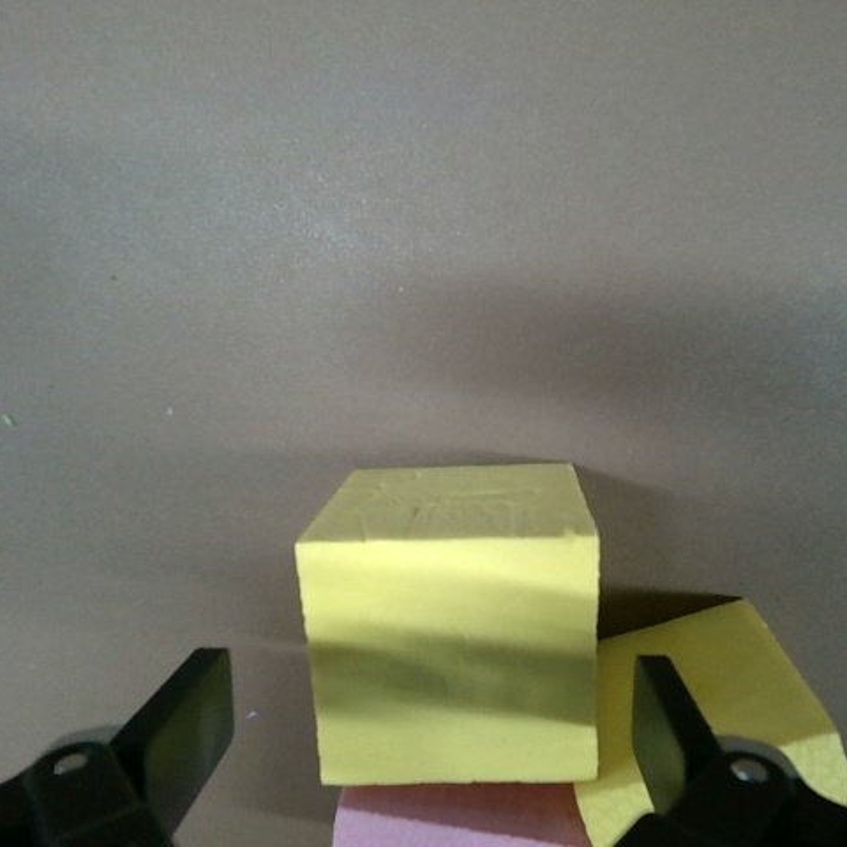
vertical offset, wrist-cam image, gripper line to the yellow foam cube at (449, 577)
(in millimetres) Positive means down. -32
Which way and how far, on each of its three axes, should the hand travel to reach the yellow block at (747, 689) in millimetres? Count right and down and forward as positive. +77, +2, +3
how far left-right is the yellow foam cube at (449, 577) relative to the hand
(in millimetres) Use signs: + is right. +4
